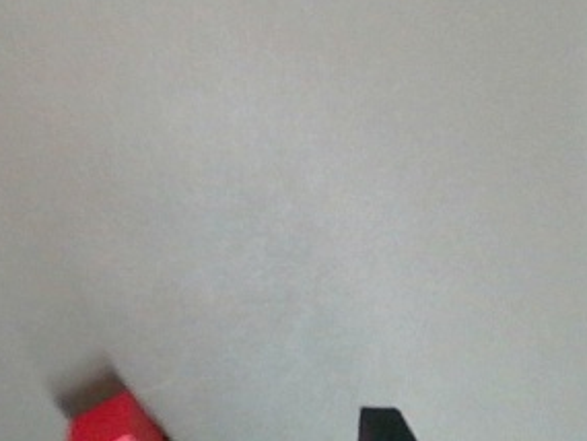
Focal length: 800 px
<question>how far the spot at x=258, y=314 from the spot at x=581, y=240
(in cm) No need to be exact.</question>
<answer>15 centimeters.</answer>
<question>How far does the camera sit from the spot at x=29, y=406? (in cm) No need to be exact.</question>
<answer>37 centimeters.</answer>
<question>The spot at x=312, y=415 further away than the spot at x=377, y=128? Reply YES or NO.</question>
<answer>YES.</answer>
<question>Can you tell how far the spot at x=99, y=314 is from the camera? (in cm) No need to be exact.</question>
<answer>36 centimeters.</answer>
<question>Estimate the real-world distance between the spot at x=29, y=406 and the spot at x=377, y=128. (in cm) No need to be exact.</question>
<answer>21 centimeters.</answer>
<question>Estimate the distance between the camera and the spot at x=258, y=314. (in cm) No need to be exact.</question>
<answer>38 centimeters.</answer>
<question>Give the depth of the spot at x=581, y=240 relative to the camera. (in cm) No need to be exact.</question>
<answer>40 centimeters.</answer>
